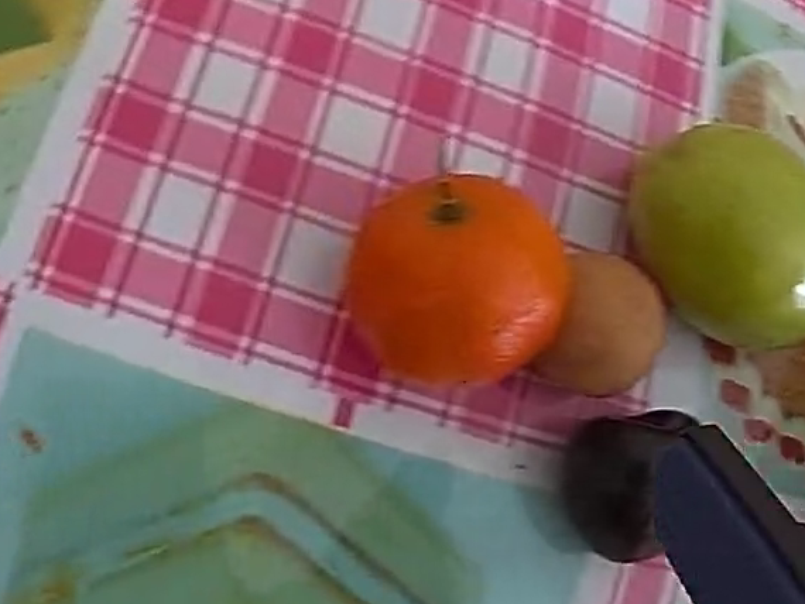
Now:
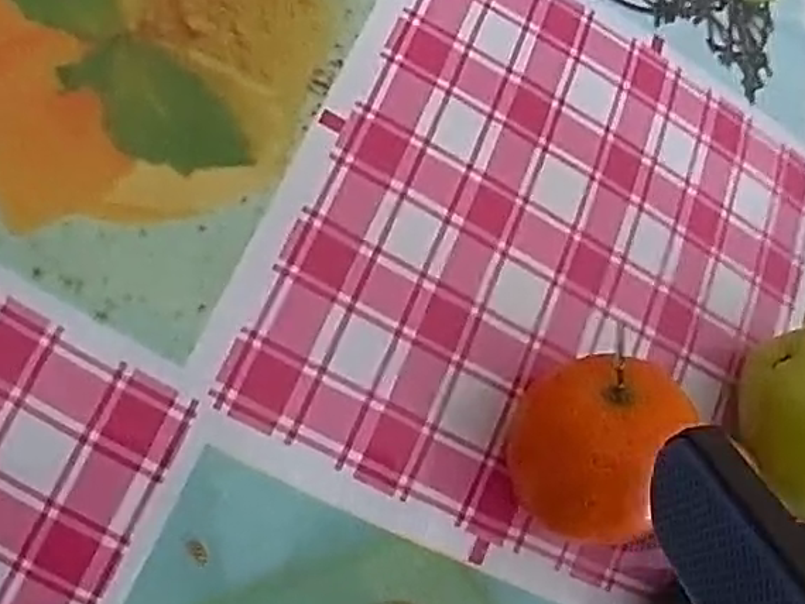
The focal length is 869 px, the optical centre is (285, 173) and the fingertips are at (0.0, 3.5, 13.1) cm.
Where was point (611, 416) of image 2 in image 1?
[441, 235]
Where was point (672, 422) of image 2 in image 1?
[519, 242]
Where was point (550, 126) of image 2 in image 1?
out of view
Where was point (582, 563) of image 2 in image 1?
[473, 417]
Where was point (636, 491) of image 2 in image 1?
[481, 321]
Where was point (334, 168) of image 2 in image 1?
[134, 31]
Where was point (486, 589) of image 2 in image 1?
[358, 453]
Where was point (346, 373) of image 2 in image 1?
[166, 235]
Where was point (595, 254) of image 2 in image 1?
[441, 79]
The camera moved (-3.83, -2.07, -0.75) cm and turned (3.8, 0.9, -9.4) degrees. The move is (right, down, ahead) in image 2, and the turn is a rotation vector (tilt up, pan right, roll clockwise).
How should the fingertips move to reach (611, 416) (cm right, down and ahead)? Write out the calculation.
In image 1: (441, 235)
Lens distortion: too large to triangulate
Depth by eye: about 14.3 cm
Right of the camera: about 5.8 cm
Down from the camera: about 4.3 cm
From the fingertips = (right, down, depth) - fingertips = (5.8, 4.3, 14.3) - (0.0, 3.5, 13.1) = (5.8, 0.8, 1.2) cm
Would the fingertips close on that exact spot? no
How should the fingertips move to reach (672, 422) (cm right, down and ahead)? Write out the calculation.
In image 1: (519, 242)
Lens distortion: too large to triangulate
Depth by eye: about 14.2 cm
Right of the camera: about 7.0 cm
Down from the camera: about 4.5 cm
From the fingertips = (right, down, depth) - fingertips = (7.0, 4.5, 14.2) - (0.0, 3.5, 13.1) = (7.0, 1.0, 1.1) cm
Would the fingertips close on that exact spot? no
